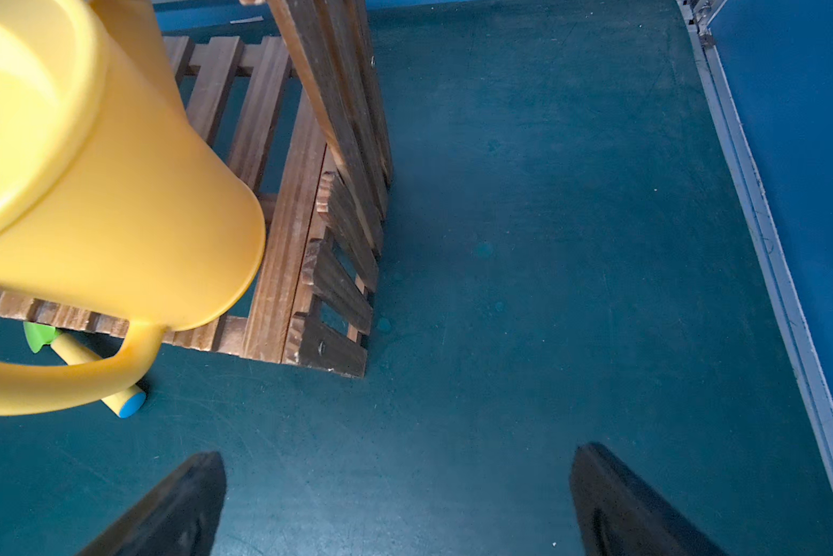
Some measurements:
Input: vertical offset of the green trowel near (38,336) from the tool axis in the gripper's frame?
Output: The up/down move of the end effector in its own frame that lines it up with the green trowel near (38,336) is 0.122 metres down.
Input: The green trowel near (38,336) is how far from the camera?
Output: Roughly 0.362 metres from the viewpoint.
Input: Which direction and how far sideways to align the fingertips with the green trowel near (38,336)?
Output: 0.350 metres to the left to line up with the green trowel near (38,336).
